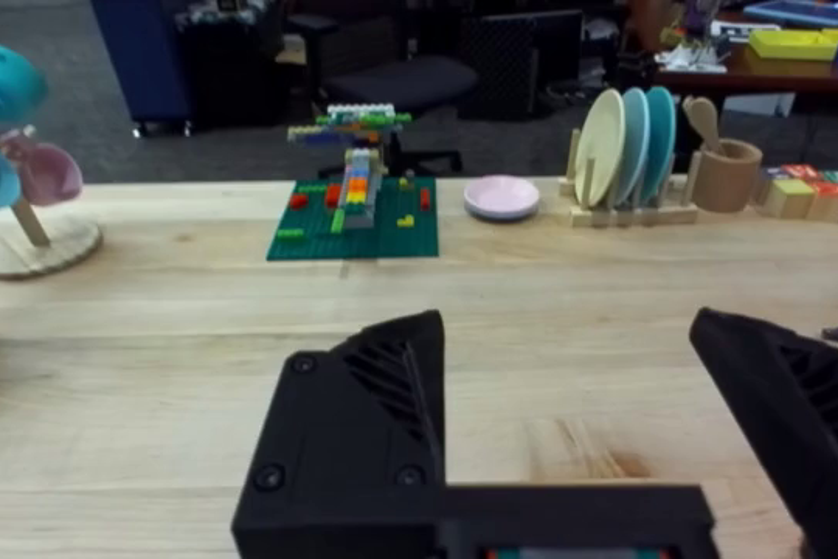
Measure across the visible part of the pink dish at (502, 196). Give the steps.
Physical size ≈ 7.8 cm
Edges: (464, 197), (539, 197)
Size in pixels = 539 − 464 = 75 px
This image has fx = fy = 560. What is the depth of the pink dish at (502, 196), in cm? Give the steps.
Distance from the camera = focal length × physical size ÷ size in pixels = 560 × 7.8 ÷ 75 = 58.2 cm
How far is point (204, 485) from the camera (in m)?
0.34
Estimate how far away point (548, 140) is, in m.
2.96
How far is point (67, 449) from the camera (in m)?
0.36
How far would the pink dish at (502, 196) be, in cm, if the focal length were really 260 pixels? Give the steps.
Distance from the camera = focal length × physical size ÷ size in pixels = 260 × 7.8 ÷ 75 = 27.0 cm
